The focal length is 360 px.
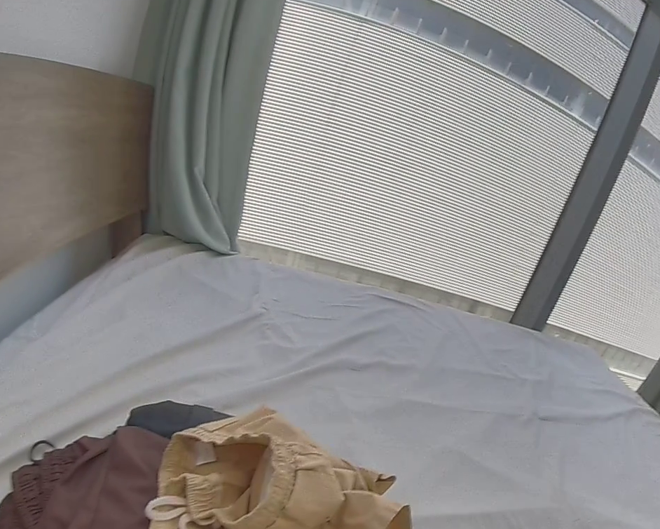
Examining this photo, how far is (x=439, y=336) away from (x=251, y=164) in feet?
2.833

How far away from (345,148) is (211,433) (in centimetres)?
113.1

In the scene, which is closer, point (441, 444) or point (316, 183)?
point (441, 444)

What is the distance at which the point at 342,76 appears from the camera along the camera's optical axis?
125.4 centimetres

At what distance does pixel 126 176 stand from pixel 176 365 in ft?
2.353

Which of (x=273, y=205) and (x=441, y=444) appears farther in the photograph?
(x=273, y=205)

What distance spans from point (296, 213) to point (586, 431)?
1184 mm

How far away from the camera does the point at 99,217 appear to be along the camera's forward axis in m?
0.959

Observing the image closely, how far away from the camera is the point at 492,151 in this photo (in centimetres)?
135.9

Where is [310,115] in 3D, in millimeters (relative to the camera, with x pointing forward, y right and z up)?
(1283, -75, 516)

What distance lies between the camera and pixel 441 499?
17.60 inches

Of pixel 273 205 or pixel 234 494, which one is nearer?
pixel 234 494

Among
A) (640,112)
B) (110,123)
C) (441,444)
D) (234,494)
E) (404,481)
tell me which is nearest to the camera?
(234,494)

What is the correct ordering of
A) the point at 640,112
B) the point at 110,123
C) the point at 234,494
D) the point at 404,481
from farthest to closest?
the point at 640,112
the point at 110,123
the point at 404,481
the point at 234,494

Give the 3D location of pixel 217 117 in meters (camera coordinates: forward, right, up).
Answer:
(1.130, -0.346, 0.456)

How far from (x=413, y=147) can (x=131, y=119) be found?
918 mm

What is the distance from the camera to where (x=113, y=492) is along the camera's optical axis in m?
0.304

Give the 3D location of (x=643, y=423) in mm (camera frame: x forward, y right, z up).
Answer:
(848, 1049, -473)

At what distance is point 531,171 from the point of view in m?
1.387

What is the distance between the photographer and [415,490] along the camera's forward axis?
0.459 m

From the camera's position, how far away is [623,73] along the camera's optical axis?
1.249 meters

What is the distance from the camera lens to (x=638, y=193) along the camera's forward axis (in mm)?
1296

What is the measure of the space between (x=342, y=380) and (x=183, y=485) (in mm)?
429
